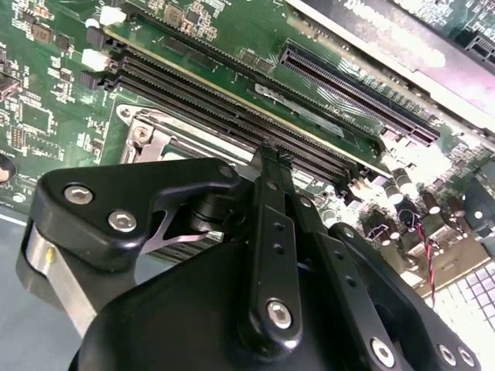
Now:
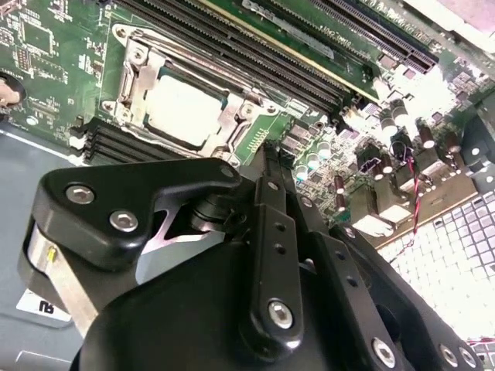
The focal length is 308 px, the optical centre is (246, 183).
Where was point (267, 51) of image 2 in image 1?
[273, 128]
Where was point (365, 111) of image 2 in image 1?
[374, 183]
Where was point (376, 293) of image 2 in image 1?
on the gripper
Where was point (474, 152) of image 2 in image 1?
[477, 216]
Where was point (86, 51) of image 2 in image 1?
[86, 130]
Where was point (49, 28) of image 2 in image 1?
[49, 109]
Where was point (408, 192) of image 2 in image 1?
[416, 256]
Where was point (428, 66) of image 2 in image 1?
[430, 140]
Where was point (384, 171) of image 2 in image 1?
[392, 237]
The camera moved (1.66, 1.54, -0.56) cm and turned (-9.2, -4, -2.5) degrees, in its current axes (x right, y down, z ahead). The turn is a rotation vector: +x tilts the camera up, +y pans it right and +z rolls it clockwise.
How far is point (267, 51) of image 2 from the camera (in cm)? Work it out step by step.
Match in image 1: (273, 128)
Lens distortion: small
Without the rotation = (273, 128) rotated by (9.2, 4, 2.5) degrees = (300, 76)
Shift in x = 300 - 267 = 33 px
Pixels from centre = 300 - 246 = 54 px
Depth = (focal length * move right - pixels from centre * move ahead) / shift = (308 * 1.66 - 54 * (-0.56)) / 33 = (511.28 - (-30.24)) / 33 = 541.52 / 33 = 16.4 cm
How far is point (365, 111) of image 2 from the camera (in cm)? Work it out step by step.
Match in image 1: (374, 183)
Lens distortion: small
Without the rotation = (374, 183) rotated by (9.2, 4, 2.5) degrees = (403, 139)
Shift in x = 403 - 365 = 38 px
Pixels from centre = 403 - 246 = 157 px
Depth = (focal length * move right - pixels from centre * move ahead) / shift = (308 * 1.66 - 157 * (-0.56)) / 38 = (511.28 - (-87.92)) / 38 = 599.2 / 38 = 15.8 cm
